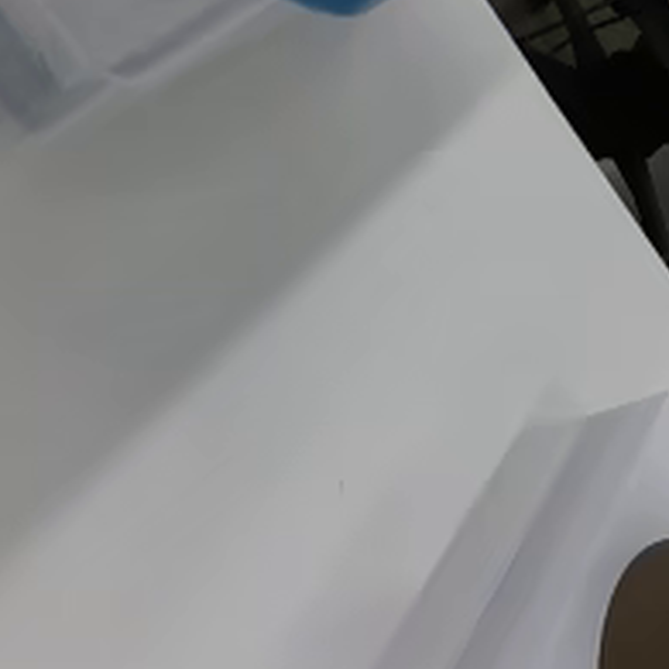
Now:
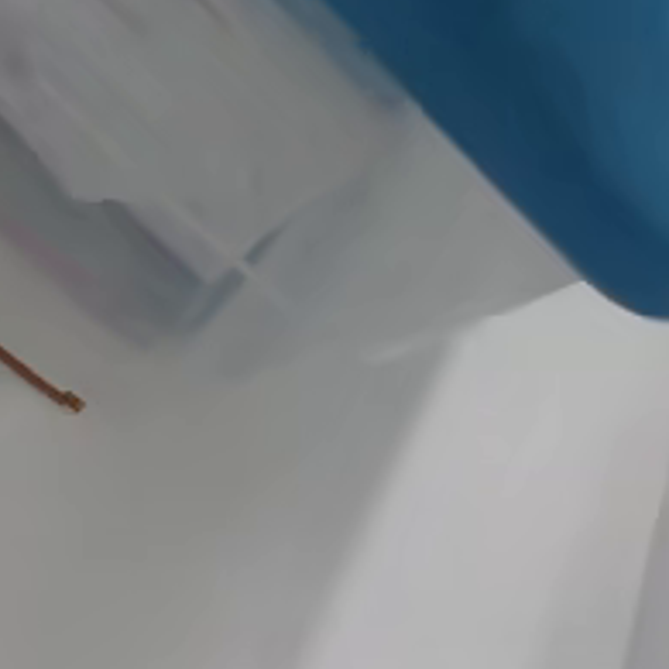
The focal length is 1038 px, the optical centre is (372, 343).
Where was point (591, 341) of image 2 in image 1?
[477, 286]
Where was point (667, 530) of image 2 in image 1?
[511, 470]
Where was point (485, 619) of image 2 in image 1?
[298, 488]
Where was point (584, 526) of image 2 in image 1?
[425, 441]
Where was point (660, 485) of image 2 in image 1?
[515, 429]
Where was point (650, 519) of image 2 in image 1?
[495, 455]
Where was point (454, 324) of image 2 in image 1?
[337, 230]
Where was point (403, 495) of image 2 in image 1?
[242, 359]
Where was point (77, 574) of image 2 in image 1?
out of view
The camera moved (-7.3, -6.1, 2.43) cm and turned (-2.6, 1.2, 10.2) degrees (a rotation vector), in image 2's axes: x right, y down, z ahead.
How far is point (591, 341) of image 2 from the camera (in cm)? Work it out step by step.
In image 1: (477, 286)
Lens distortion: small
Corrected for the turn = (477, 286) rotated by (2.6, -1.2, -10.2) degrees = (440, 223)
Disparity in x = 440 − 591 = -151 px
Pixels from centre = 440 − 372 = 68 px
Depth = (focal length × move right − pixels from centre × move ahead) ÷ disparity = (1038 × (-7.3) − 68 × 2.43) ÷ (-151) = (-7577.4 − 165.24) ÷ (-151) = -7742.64 ÷ (-151) = 51.3 cm
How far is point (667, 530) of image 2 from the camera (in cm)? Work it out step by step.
In image 1: (511, 470)
Lens distortion: small
Corrected for the turn = (511, 470) rotated by (2.6, -1.2, -10.2) degrees = (505, 398)
Disparity in x = 505 − 667 = -162 px
Pixels from centre = 505 − 372 = 133 px
Depth = (focal length × move right − pixels from centre × move ahead) ÷ disparity = (1038 × (-7.3) − 133 × 2.43) ÷ (-162) = (-7577.4 − 323.19) ÷ (-162) = -7900.59 ÷ (-162) = 48.8 cm
